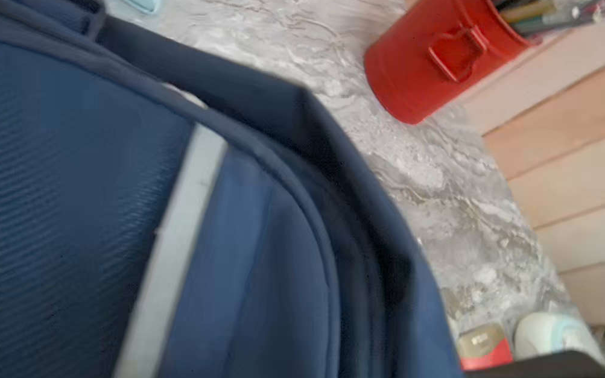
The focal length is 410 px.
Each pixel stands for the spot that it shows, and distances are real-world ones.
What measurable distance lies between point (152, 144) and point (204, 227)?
33 millimetres

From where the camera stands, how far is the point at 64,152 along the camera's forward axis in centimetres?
12.1

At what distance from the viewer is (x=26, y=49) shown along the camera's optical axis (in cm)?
12.9

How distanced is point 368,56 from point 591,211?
348mm

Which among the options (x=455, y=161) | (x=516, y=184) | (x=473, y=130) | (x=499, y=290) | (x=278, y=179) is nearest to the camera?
(x=278, y=179)

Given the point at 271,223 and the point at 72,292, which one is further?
the point at 271,223

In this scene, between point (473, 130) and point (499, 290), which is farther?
point (473, 130)

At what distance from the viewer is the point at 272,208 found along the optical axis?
141 mm

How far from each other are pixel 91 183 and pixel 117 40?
0.277ft

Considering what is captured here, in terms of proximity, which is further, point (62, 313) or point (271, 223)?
point (271, 223)

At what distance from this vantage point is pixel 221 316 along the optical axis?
0.392 feet

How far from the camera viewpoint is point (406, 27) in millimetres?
393

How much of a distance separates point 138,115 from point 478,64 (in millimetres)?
314

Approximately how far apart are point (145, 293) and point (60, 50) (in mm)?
85

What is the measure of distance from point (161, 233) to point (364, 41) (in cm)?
37.2

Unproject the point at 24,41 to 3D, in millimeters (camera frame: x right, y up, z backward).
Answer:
(-95, 47, -130)

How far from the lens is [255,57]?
13.36 inches

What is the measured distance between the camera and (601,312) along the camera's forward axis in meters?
0.582

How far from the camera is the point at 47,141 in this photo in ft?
0.392

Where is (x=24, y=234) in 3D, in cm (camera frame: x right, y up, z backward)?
(-8.0, -1.2, -10.6)

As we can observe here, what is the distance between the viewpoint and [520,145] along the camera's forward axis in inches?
22.79

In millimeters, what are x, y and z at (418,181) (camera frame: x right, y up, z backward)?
(109, 4, -415)

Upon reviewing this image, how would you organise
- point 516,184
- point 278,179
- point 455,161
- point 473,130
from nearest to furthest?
point 278,179 < point 455,161 < point 473,130 < point 516,184
